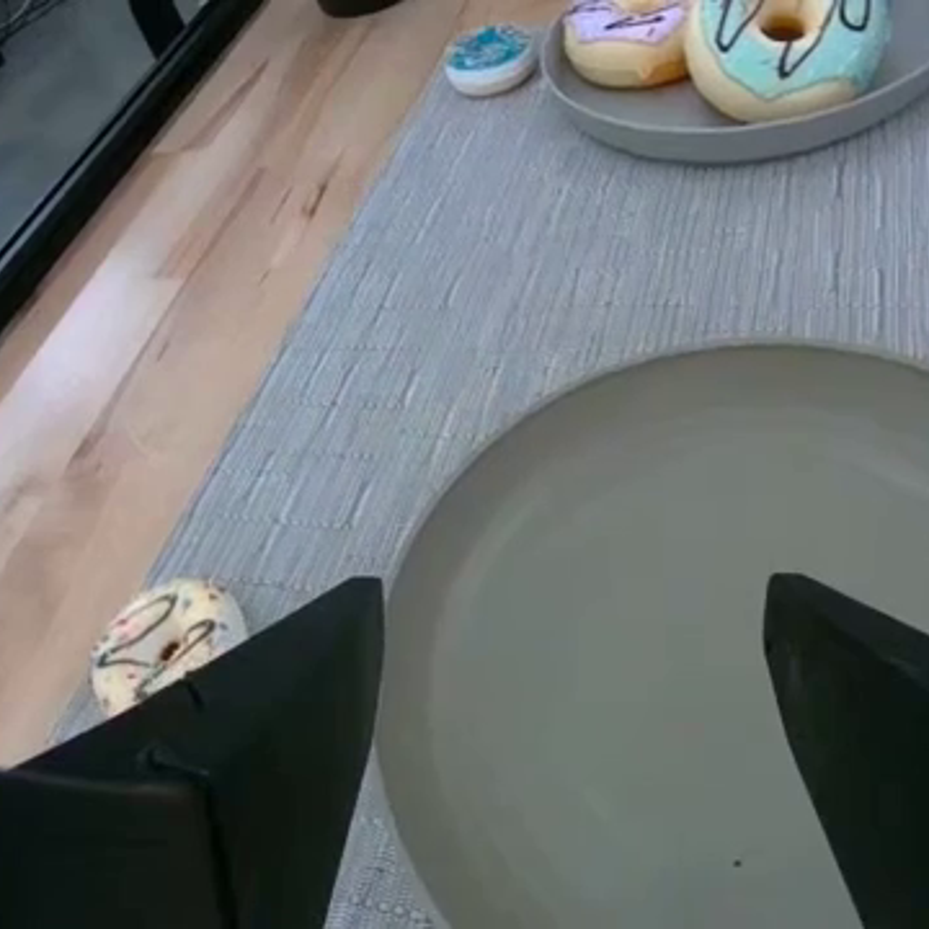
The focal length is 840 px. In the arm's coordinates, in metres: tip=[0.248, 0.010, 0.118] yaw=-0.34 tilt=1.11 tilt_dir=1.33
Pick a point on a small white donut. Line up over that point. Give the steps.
Small white donut: at (179, 623)
Where the gripper would land: (648, 888)
Gap right in the picture ≈ -0.133 m
Gap up in the picture ≈ 0.081 m
Picture right, in the arm's axes = (cos(yaw), sin(yaw)) = (cos(-0.34), sin(-0.34)) = (0.943, -0.333)
Picture up, in the arm's axes = (-sin(yaw), cos(yaw)) = (0.333, 0.943)
Move = gap right × picture right + gap up × picture up = -0.133 × (0.943, -0.333) + 0.081 × (0.333, 0.943) = (-0.098, 0.121) m
Target = tip + move = (0.248, 0.010) + (-0.098, 0.121) = (0.150, 0.131) m
Length of the move = √((-0.098)² + 0.121²) = 0.156 m
Lined up already (within 0.02 m)? 0.156 ≥ 0.02, so no
